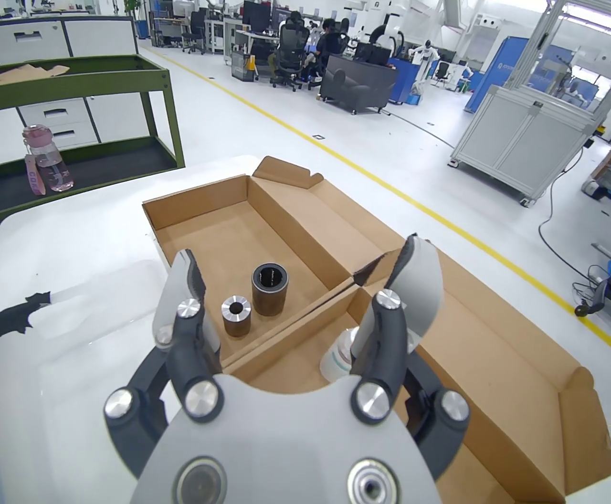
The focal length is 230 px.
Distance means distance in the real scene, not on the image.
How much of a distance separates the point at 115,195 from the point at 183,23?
629.1 cm

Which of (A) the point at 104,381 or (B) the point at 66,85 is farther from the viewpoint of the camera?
(B) the point at 66,85

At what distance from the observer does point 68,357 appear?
279mm

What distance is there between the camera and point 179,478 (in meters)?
0.04

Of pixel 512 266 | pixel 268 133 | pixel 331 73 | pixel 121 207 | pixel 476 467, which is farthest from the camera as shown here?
pixel 331 73

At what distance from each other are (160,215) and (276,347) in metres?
0.34

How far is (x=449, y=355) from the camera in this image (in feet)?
0.94

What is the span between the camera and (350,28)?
352.4 cm

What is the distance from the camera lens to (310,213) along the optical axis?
47.4 cm

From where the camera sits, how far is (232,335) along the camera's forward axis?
1.038 ft

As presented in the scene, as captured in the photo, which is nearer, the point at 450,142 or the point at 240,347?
the point at 240,347

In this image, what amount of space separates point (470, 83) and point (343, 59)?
210.77 inches

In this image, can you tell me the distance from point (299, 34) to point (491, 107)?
129.48 inches

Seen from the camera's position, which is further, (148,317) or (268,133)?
(268,133)

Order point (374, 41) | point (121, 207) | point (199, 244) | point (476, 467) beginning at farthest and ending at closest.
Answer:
point (374, 41), point (121, 207), point (199, 244), point (476, 467)

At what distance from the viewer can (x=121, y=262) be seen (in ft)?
1.28

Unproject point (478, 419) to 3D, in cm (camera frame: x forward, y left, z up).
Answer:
(24.6, -21.4, -20.9)

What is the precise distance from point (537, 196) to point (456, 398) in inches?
119.92

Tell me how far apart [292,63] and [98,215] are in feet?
15.69

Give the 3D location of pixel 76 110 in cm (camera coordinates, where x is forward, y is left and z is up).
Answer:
(123.6, 128.3, 76.7)

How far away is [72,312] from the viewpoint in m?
0.26

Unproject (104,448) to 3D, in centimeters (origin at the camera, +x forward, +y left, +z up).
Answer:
(22.6, 21.1, -22.7)

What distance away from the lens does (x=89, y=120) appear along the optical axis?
130.3cm
